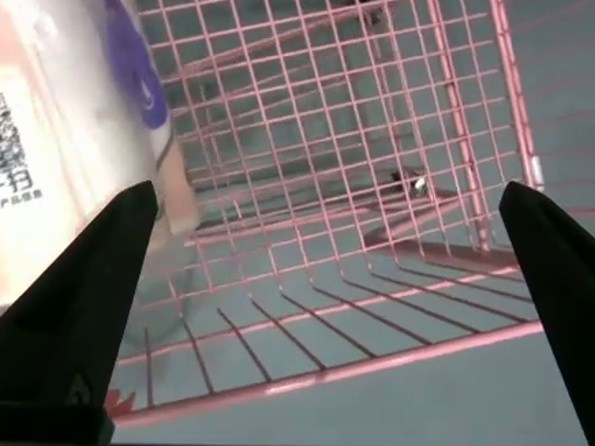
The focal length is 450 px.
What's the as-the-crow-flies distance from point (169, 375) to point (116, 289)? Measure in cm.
approximately 86.6 cm

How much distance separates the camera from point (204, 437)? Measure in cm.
approximately 91.4 cm

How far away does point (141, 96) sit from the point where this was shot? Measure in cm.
approximately 20.9 cm

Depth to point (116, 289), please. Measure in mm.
approximately 101 mm

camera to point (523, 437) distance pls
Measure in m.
approximately 1.064 m

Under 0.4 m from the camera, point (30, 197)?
yes

